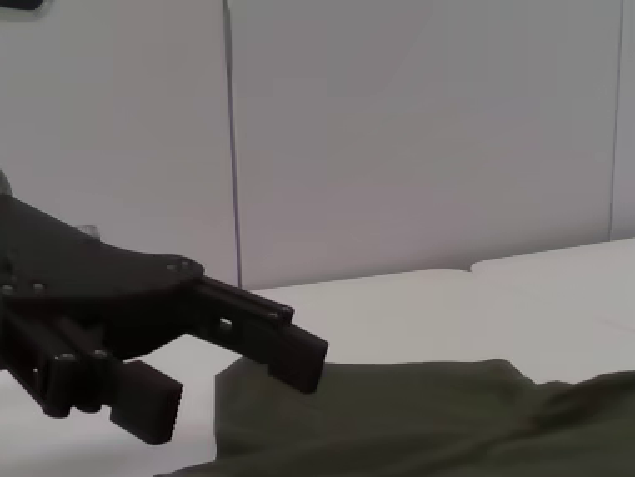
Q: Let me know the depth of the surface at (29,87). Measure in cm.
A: 77.8 cm
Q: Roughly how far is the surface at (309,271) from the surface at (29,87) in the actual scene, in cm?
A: 28.1 cm
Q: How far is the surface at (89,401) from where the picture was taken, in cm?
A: 34.0 cm
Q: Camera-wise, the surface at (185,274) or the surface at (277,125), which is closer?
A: The surface at (185,274)
